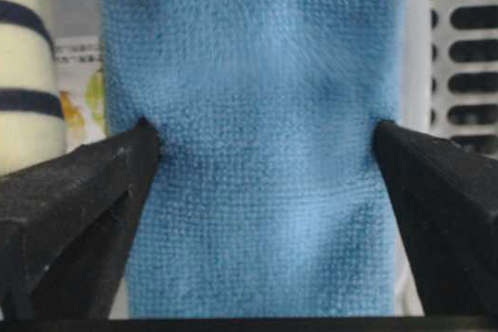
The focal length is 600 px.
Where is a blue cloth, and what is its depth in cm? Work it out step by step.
Pixel: (247, 195)
Edges: (108, 103), (398, 103)
Size in the image = 398 - 108 = 290 px
Real size ~ 7.7 cm
Distance = focal length * real size / size in the image = 600 * 7.7 / 290 = 15.9 cm
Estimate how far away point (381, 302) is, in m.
0.152
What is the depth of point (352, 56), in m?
0.156
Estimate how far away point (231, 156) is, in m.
0.156
